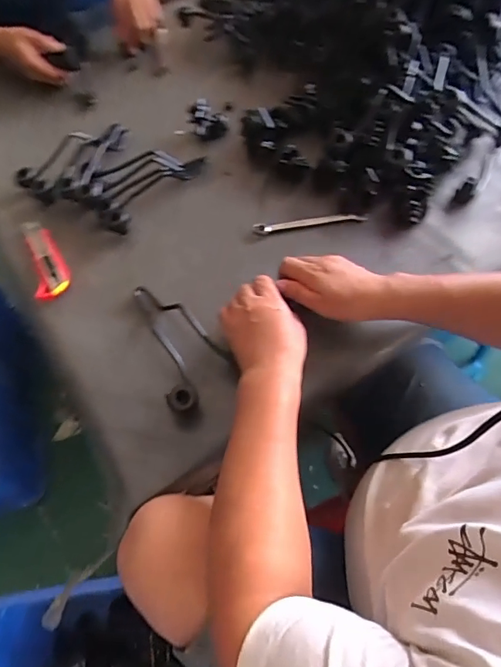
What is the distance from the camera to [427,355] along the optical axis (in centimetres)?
66.5

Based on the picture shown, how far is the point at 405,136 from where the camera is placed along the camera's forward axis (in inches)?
29.34

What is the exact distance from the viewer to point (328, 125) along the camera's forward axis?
0.760 meters

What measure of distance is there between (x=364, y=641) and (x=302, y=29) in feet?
3.419

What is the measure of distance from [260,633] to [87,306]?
48.1cm

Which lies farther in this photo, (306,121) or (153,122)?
(153,122)

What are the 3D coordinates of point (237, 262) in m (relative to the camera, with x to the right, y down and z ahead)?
(-0.020, -0.110, 0.710)

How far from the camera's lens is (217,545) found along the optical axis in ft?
1.180

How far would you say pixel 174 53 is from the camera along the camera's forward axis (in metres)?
0.960

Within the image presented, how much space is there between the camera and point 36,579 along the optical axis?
109.6cm

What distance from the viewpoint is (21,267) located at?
0.666 m

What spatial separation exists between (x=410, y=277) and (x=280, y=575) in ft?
1.195

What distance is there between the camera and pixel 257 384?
1.496 ft

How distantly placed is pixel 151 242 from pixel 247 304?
0.257 metres

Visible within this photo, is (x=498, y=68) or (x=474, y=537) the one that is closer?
(x=474, y=537)

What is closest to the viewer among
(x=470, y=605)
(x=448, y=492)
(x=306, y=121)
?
(x=470, y=605)

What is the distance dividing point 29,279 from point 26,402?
0.586m

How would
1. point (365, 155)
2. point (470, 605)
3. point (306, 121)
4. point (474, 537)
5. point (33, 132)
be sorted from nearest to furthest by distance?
point (470, 605), point (474, 537), point (365, 155), point (306, 121), point (33, 132)

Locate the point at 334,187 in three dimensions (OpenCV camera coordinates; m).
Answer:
(0.131, -0.228, 0.714)

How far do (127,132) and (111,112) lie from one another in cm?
13.8

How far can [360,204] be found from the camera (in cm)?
69.9

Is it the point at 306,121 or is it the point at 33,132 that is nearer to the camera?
the point at 306,121

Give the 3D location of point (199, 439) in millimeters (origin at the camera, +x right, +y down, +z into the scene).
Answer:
(-59, 122, 526)
